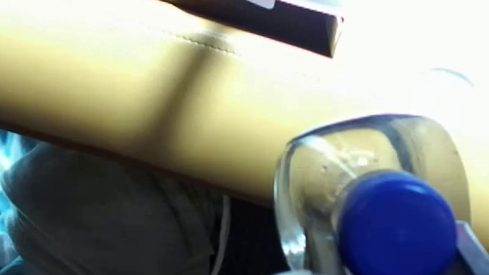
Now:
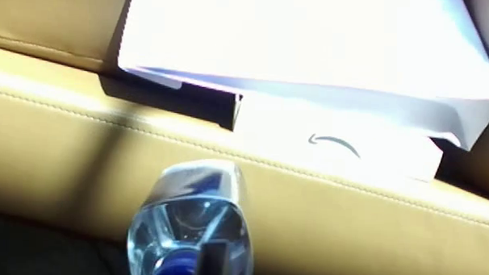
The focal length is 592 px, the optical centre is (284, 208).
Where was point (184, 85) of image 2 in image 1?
[277, 3]
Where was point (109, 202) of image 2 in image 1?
[195, 134]
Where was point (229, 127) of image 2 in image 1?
[327, 53]
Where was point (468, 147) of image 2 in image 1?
out of view
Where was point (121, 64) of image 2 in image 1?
out of view
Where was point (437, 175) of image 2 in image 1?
out of view
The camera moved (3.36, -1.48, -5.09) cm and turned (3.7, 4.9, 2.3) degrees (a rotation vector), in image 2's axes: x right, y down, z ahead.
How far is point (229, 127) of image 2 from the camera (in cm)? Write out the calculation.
In image 1: (327, 53)
Lens distortion: small
Corrected for the turn = (327, 53) rotated by (-3.7, -4.9, -2.3) degrees = (271, 93)
Shift in x = 271 - 229 = 42 px
Pixels from centre = 271 - 284 = -13 px
Depth = (focal length × move right - pixels from centre × move ahead) / shift = (592 × 3.36 - (-13) × (-5.09)) / 42 = (1989.12 - 66.17) / 42 = 1922.95 / 42 = 45.8 cm
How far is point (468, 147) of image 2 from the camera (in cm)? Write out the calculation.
In image 1: out of view, so can't triangulate
Depth by eye ≈ 50.5 cm
